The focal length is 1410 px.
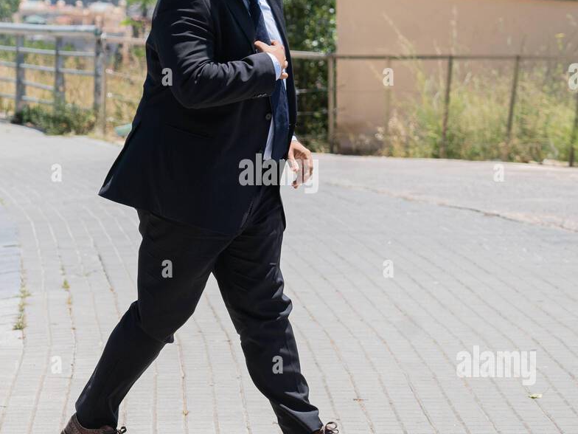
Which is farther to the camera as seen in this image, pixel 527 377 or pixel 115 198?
pixel 527 377

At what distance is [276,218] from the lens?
14.6 ft

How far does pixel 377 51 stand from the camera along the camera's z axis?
69.3 ft

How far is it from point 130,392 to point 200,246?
5.20 ft

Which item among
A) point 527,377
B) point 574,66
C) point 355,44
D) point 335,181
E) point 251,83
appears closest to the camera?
point 251,83

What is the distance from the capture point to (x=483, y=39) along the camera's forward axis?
19974 mm

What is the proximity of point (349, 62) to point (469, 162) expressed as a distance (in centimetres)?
487

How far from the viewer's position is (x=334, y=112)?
63.8 ft

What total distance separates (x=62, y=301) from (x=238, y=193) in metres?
3.28

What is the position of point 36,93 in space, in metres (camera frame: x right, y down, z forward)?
(-3.51, -1.71, 19.57)

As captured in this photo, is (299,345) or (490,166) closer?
(299,345)

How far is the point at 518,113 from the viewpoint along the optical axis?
54.6 ft

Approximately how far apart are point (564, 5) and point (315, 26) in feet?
17.9

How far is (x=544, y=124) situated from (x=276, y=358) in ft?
40.6

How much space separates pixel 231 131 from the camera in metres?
4.26

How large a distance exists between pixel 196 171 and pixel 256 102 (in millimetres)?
302

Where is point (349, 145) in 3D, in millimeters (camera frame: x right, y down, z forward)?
(834, -988, 19610)

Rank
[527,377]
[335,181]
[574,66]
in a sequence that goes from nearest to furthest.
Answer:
[527,377] → [335,181] → [574,66]

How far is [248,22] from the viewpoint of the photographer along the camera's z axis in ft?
14.2

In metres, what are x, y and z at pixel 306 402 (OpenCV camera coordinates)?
(0.06, 0.59, 4.50)

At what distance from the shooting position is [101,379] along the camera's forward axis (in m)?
4.45

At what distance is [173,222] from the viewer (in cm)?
425

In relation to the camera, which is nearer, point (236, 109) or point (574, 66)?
point (236, 109)
